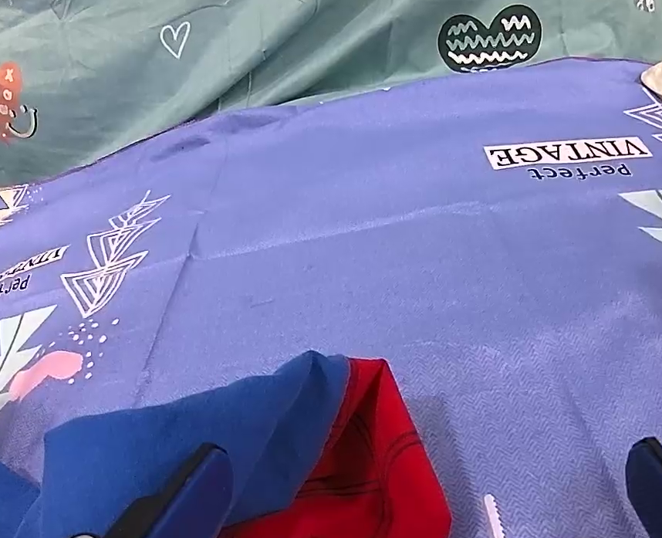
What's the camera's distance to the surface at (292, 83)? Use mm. 580 millimetres
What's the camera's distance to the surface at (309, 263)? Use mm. 345 millimetres
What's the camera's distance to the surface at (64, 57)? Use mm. 555 millimetres
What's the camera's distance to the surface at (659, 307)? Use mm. 227 millimetres
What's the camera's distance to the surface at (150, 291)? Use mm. 369 millimetres
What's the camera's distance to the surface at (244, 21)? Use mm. 543 millimetres
